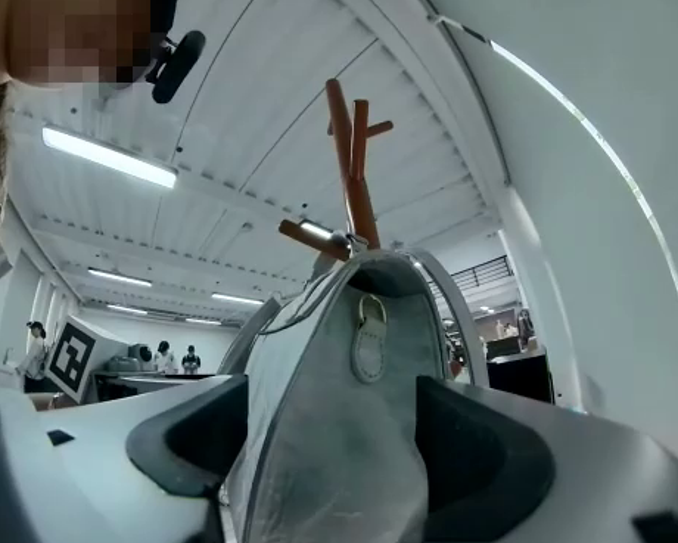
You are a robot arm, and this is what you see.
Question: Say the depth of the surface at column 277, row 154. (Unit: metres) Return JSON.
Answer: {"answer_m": 1.89}

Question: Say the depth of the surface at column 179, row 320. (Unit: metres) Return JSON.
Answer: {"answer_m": 5.30}

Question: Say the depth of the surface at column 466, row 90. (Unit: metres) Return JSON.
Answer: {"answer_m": 1.12}

